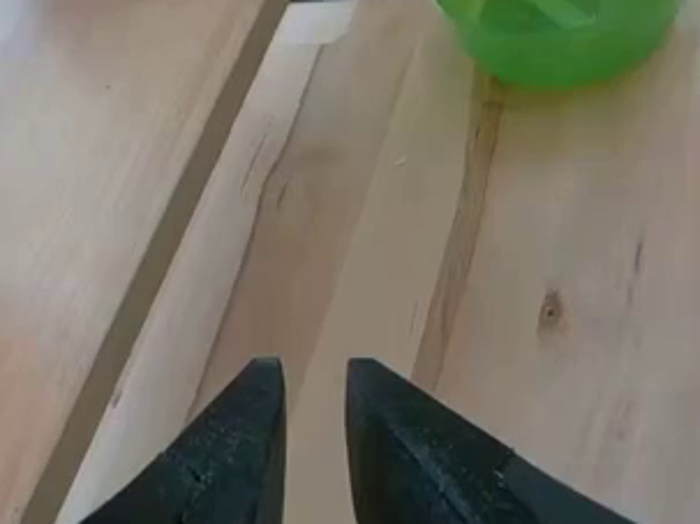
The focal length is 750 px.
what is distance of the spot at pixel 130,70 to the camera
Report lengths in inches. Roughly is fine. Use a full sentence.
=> The z-distance from the camera to the spot at pixel 130,70 is 9 in.
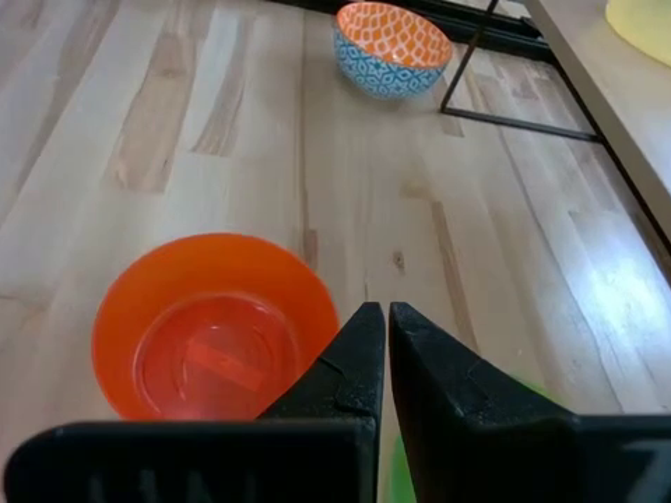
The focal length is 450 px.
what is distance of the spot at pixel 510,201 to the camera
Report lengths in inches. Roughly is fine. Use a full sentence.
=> The z-distance from the camera to the spot at pixel 510,201 is 16 in.
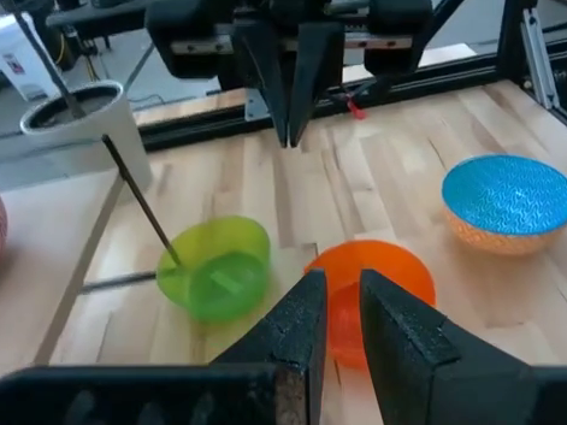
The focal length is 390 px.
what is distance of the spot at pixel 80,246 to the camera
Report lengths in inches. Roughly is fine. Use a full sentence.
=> The z-distance from the camera to the spot at pixel 80,246 is 11 in.
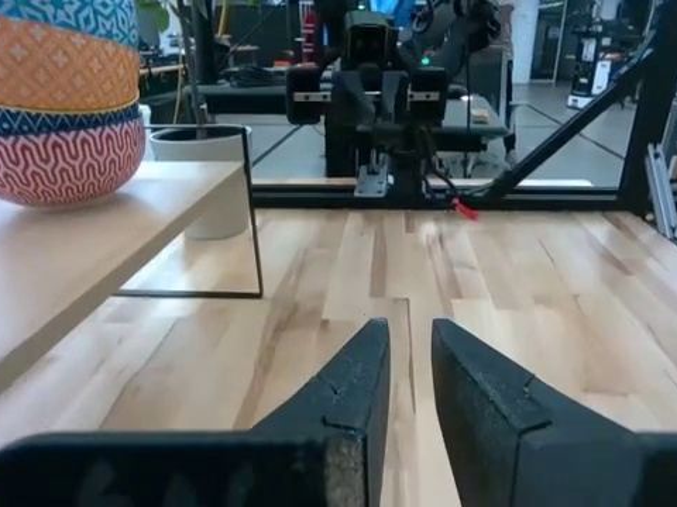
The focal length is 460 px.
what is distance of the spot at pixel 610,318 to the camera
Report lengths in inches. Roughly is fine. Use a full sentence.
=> The z-distance from the camera to the spot at pixel 610,318 is 17 in.
